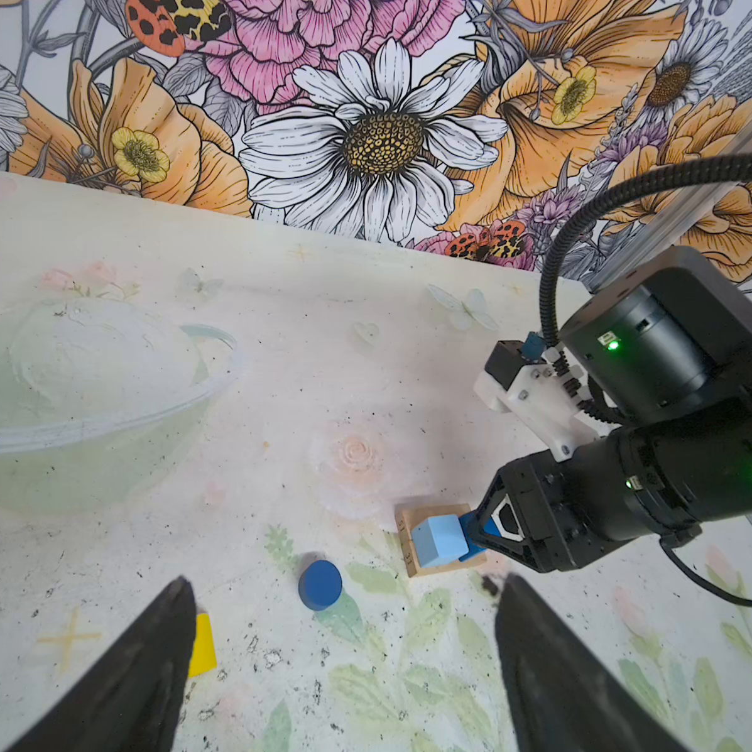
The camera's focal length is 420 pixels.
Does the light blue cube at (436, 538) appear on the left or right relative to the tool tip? right
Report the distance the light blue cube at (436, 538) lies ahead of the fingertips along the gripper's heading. ~18.0 centimeters
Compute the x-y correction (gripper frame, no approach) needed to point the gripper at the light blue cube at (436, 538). 7.3 centimeters right, 17.9 centimeters down
